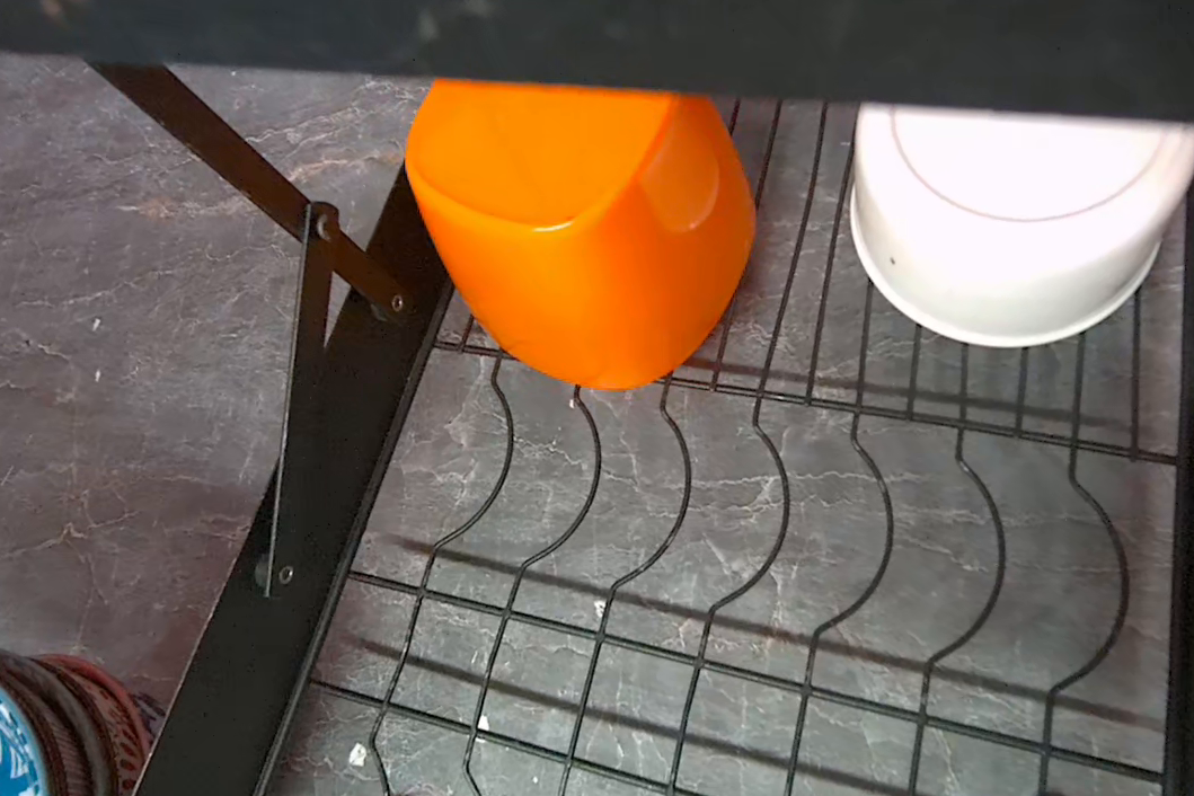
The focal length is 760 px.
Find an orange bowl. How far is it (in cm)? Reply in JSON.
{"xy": [584, 200], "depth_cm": 22.2}
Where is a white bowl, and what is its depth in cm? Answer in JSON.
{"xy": [1013, 214], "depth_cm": 22.1}
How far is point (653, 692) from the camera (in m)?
0.252
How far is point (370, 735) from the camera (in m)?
0.275
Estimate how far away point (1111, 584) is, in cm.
23.4
